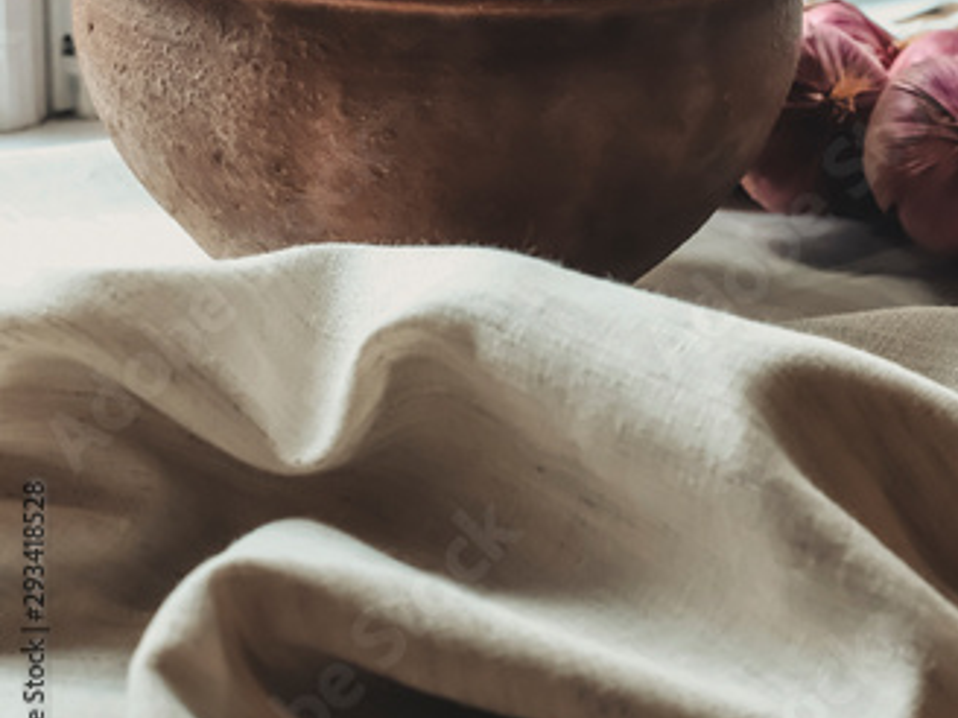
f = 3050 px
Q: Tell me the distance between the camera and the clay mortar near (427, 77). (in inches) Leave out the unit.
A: 28.9
